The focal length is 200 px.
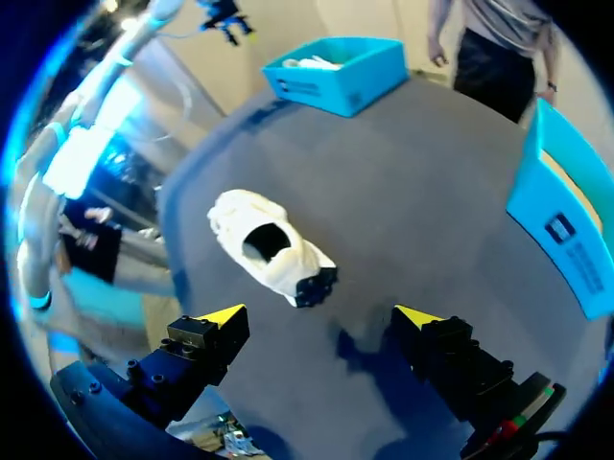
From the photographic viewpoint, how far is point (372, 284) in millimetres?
289

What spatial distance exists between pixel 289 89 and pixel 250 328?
655mm

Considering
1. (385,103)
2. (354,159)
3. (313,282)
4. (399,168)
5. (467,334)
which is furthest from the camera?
(385,103)

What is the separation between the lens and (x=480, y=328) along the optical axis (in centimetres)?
20.4

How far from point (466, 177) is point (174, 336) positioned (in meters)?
0.44

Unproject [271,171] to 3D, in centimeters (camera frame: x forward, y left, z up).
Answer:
(45.3, 11.8, 15.4)

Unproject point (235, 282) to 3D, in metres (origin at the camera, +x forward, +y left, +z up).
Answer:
(0.369, 0.169, -0.092)

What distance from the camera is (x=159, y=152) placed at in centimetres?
139.8

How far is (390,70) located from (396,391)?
719 mm

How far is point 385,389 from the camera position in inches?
8.59

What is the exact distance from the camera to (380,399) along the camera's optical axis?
8.38 inches

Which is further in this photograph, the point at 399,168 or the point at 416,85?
the point at 416,85

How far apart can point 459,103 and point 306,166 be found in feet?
1.54

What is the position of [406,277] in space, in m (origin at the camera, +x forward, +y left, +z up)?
(0.276, -0.127, -0.062)

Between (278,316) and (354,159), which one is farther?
(354,159)

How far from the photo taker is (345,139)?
417 mm

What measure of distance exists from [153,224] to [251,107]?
1.78 m

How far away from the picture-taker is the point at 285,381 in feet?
0.87

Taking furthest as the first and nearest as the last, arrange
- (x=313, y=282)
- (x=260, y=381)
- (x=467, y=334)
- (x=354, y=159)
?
(x=354, y=159) → (x=260, y=381) → (x=313, y=282) → (x=467, y=334)

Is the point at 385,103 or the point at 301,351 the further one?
the point at 385,103

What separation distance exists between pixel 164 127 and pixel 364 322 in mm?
2101

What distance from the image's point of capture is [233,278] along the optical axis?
1.225 feet

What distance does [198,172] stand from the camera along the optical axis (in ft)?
1.95
